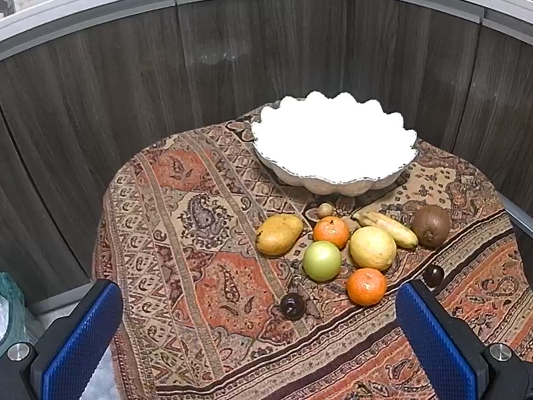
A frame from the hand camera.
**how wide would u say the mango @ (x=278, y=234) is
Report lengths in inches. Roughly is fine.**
2 in.

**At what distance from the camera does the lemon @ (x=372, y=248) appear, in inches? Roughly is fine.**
15 in.

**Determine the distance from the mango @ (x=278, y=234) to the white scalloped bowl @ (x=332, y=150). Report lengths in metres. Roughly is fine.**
0.26 m.

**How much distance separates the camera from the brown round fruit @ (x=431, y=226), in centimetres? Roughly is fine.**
40 cm.

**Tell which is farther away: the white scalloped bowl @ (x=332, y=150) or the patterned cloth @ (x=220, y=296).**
The white scalloped bowl.

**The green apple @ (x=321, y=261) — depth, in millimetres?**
378 mm.

